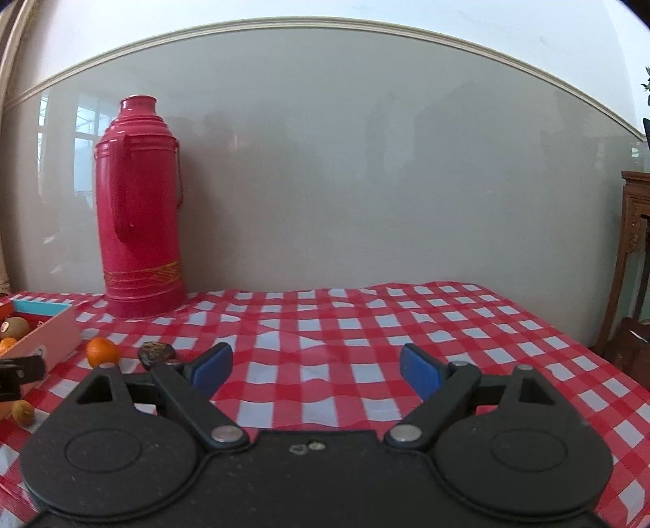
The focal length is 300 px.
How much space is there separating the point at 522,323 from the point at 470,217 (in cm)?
27.6

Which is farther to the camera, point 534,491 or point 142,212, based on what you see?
point 142,212

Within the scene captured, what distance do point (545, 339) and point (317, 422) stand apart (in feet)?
1.114

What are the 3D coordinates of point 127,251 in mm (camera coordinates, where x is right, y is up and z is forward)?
(-292, 37, 399)

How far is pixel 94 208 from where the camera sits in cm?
52.1

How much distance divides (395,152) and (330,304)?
1.050ft

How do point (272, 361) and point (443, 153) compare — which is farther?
point (443, 153)

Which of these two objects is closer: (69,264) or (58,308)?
(58,308)

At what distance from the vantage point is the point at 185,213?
543 millimetres

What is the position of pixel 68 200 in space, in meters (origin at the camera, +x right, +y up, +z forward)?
(-0.577, 0.174, 0.509)

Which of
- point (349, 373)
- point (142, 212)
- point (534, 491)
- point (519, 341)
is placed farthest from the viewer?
point (142, 212)

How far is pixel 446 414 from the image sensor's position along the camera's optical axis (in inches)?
2.50

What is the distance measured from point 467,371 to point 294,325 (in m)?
0.349

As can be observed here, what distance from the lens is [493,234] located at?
0.594 m

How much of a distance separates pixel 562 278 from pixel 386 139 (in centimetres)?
61.4

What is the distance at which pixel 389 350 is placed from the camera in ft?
1.146

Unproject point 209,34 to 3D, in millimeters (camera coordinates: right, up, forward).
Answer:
(-225, 501, 449)

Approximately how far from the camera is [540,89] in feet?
1.656

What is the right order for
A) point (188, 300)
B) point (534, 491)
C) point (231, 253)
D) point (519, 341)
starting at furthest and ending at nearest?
1. point (231, 253)
2. point (188, 300)
3. point (519, 341)
4. point (534, 491)

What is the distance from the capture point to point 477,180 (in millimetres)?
563

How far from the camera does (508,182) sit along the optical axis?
1.860ft

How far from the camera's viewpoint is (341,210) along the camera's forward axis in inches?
22.21

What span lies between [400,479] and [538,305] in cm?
83.4
